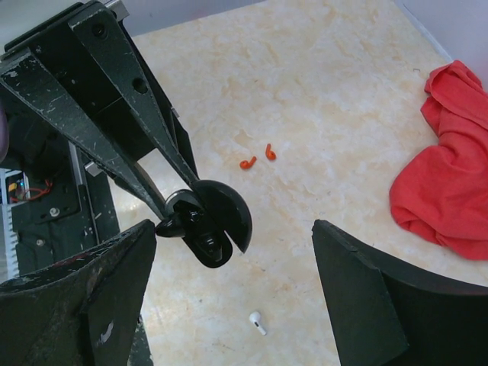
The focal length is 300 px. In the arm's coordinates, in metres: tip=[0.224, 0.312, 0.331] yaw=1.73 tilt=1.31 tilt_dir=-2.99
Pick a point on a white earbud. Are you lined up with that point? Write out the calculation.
White earbud: at (255, 318)
Going straight down, the gripper lands at: (236, 231)
Offset right in the picture ~ 0.032 m
Offset up in the picture ~ -0.038 m
Picture right, in the arm's axes = (cos(yaw), sin(yaw)) = (cos(1.73), sin(1.73)) = (-0.159, 0.987)
Picture up, in the arm's axes = (-sin(yaw), cos(yaw)) = (-0.987, -0.159)
Move = offset right * picture right + offset up * picture up = 0.032 * (-0.159, 0.987) + (-0.038) * (-0.987, -0.159) = (0.032, 0.038) m
New position = tip + move = (0.224, 0.312) + (0.032, 0.038) = (0.256, 0.350) m
Distance to move = sqrt(0.032**2 + 0.038**2) = 0.050 m
Lined up (within 0.02 m)? 0.050 >= 0.02, so no
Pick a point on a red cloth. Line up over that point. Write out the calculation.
Red cloth: at (439, 194)
Going straight down, the gripper lands at: (236, 231)
Offset right in the picture ~ 0.301 m
Offset up in the picture ~ 0.128 m
Picture right, in the arm's axes = (cos(yaw), sin(yaw)) = (cos(1.73), sin(1.73)) = (-0.159, 0.987)
Picture up, in the arm's axes = (-sin(yaw), cos(yaw)) = (-0.987, -0.159)
Move = offset right * picture right + offset up * picture up = 0.301 * (-0.159, 0.987) + 0.128 * (-0.987, -0.159) = (-0.174, 0.277) m
New position = tip + move = (0.224, 0.312) + (-0.174, 0.277) = (0.050, 0.589) m
Distance to move = sqrt((-0.174)**2 + 0.277**2) = 0.327 m
Lined up to begin with (within 0.02 m)? 0.327 >= 0.02, so no
